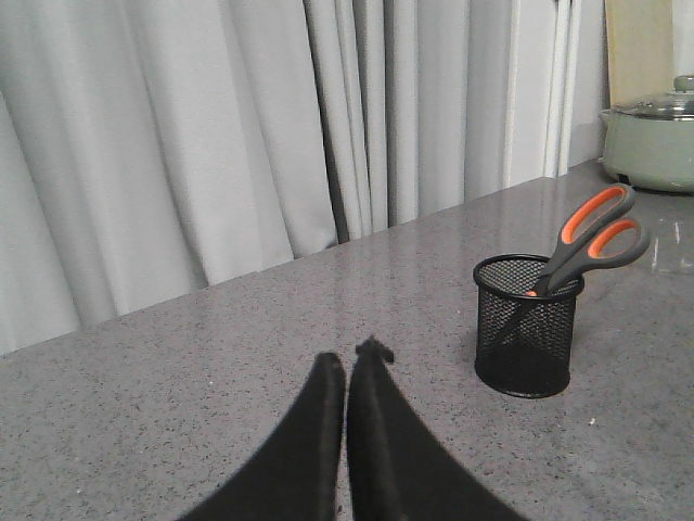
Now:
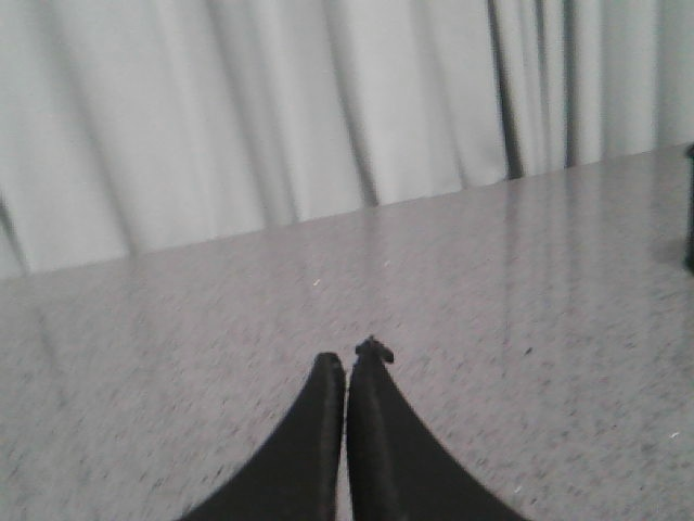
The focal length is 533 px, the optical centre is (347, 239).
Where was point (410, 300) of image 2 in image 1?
[234, 438]
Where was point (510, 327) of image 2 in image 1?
hidden
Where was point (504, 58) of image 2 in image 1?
[327, 132]
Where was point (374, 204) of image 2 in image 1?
[204, 286]
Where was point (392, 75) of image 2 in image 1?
[215, 158]
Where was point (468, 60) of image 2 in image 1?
[293, 135]
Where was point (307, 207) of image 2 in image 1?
[127, 300]
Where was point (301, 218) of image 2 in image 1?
[122, 312]
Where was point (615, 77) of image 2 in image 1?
[427, 143]
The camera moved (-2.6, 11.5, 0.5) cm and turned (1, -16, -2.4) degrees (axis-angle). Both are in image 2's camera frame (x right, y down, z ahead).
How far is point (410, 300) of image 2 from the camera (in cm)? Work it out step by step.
Same point in image 1: (234, 438)
Lens distortion: small
Corrected for the turn = (234, 438) rotated by (-1, 16, 2.4) degrees = (376, 443)
Parallax in y = 443 - 300 = 143 px
Pixels from centre = 443 - 239 = 204 px
Depth = (focal length × move down - pixels from centre × move ahead) / parallax = (533 × 11.5 - 204 × 0.5) / 143 = (6129.5 - 102) / 143 = 6027.5 / 143 = 42.2 cm
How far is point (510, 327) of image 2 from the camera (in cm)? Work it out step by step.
Same point in image 1: hidden, so can't triangulate
Estimated depth ≈ 37.0 cm
